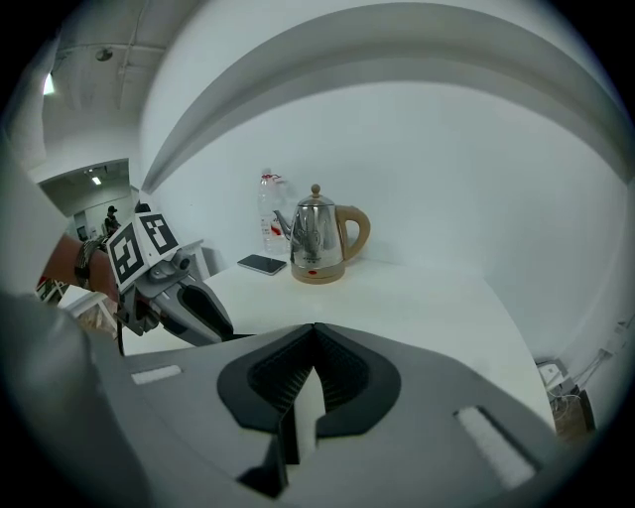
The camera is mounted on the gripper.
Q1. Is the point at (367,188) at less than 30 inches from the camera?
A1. yes

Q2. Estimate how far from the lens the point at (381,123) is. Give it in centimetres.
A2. 32.0 centimetres

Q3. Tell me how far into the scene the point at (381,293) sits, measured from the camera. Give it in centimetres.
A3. 32.8 centimetres

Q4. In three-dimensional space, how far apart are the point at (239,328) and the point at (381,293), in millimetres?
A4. 310 millimetres

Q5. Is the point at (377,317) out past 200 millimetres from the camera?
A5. yes

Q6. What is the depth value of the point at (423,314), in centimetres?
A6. 25.4 centimetres

